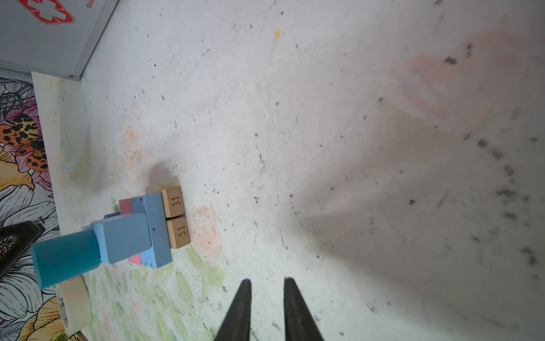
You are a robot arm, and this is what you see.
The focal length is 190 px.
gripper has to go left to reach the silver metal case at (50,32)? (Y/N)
Y
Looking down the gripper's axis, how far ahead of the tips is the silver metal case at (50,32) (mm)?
Roughly 213 millimeters
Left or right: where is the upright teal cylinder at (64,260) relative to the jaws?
Left
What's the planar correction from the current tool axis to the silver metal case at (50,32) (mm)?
Left by 248 millimeters; up by 132 millimeters
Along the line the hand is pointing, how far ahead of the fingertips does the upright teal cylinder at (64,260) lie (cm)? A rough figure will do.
Roughly 3 centimeters
